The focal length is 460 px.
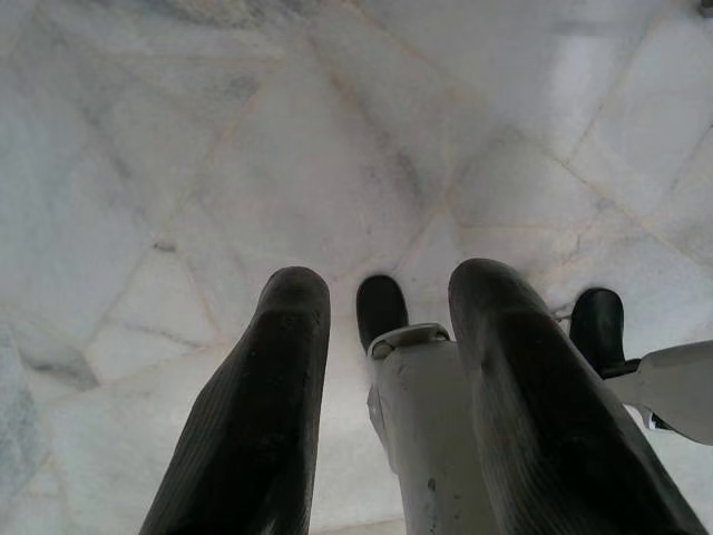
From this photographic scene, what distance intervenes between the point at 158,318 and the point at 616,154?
70.5 cm

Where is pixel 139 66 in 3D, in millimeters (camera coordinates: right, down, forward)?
(-322, -292, 660)

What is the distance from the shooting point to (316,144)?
2.159 feet

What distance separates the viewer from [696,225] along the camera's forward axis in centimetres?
65.1

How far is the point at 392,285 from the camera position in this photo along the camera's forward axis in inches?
25.48

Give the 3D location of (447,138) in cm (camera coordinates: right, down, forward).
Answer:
(12.5, -18.3, 65.3)

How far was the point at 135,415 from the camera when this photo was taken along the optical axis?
0.680 meters

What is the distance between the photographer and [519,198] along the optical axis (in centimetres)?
64.8

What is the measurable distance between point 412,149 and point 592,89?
0.902 ft

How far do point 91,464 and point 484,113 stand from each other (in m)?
0.788

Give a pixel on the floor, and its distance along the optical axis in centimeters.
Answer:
(168, 166), 65.0 centimeters

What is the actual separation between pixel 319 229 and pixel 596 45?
482 mm

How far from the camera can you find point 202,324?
0.665m

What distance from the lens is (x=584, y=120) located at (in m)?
0.648

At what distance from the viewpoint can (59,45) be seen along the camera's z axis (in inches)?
26.02
